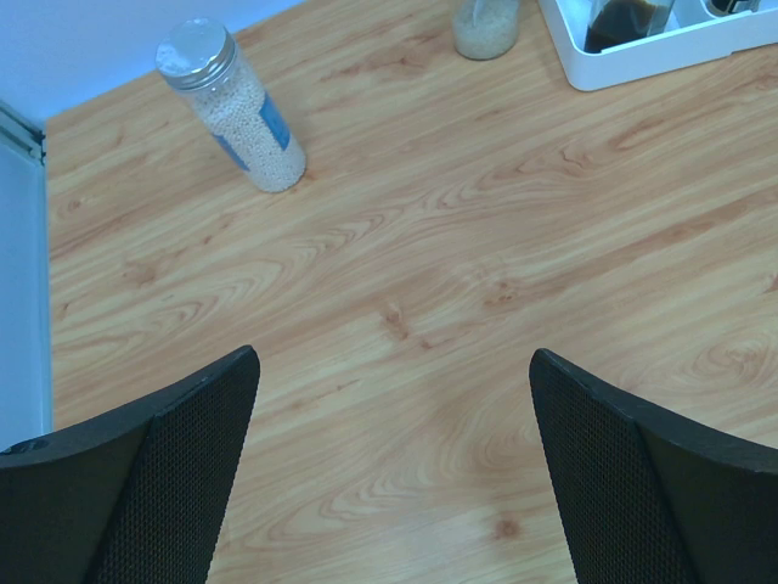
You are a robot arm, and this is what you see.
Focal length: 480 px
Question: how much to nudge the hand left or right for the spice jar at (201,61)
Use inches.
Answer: 5.4 in to the left to line up with the spice jar at (201,61).

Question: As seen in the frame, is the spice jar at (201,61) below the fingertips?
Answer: No.

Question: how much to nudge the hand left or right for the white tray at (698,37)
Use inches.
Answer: 9.7 in to the right to line up with the white tray at (698,37).

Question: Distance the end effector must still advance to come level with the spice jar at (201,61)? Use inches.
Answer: 10.2 in in the pointing direction.

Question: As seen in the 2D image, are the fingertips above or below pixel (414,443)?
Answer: In the 2D image, the fingertips are above pixel (414,443).

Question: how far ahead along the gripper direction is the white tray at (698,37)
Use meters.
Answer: I'd say 0.330 m.

